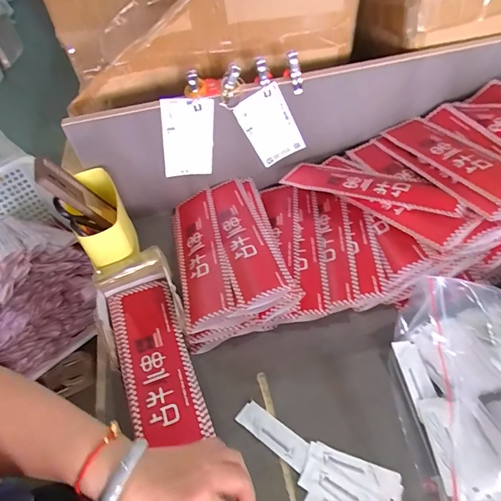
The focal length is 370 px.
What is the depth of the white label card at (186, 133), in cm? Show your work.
Edge pixels: (186, 98), (186, 175)
Real size ≈ 12.1 cm
Size in pixels = 175 - 98 = 77 px
Depth = focal length × real size / size in pixels = 370 × 12.1 / 77 = 58.1 cm
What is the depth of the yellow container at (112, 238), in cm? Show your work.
Edge pixels: (77, 172), (119, 261)
Real size ≈ 14.6 cm
Size in pixels = √((119 - 77)² + (261 - 172)²) = 98 px
Depth = focal length × real size / size in pixels = 370 × 14.6 / 98 = 55.1 cm
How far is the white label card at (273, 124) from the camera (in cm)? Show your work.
Edge pixels: (252, 93), (287, 156)
Real size ≈ 11.7 cm
Size in pixels = √((287 - 252)² + (156 - 93)²) = 72 px
Depth = focal length × real size / size in pixels = 370 × 11.7 / 72 = 60.1 cm
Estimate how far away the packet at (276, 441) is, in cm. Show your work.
Edge pixels: (242, 408), (306, 460)
Real size ≈ 9.5 cm
Size in pixels = √((306 - 242)² + (460 - 408)²) = 82 px
Depth = focal length × real size / size in pixels = 370 × 9.5 / 82 = 42.9 cm
